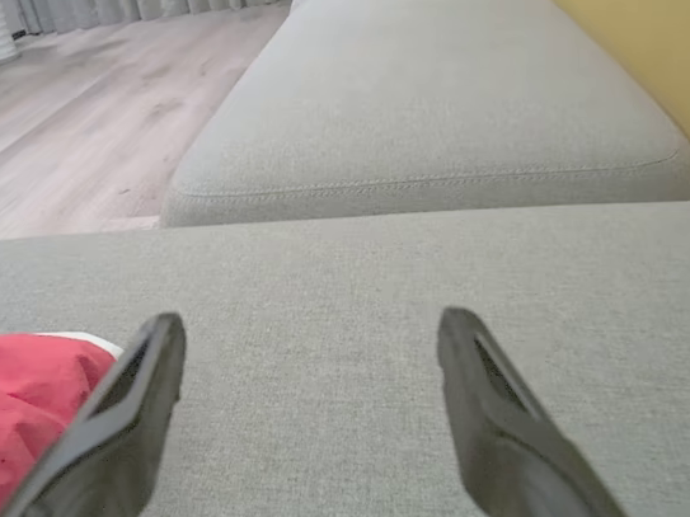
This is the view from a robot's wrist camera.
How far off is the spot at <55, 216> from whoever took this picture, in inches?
About 57.6 inches.
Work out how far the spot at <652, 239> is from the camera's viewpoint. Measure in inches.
About 16.1 inches.
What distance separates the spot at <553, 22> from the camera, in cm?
About 100.5 centimetres.
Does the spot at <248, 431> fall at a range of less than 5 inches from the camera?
Nope.
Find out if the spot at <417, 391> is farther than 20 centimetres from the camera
Yep.
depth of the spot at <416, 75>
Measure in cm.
About 80.7 centimetres.
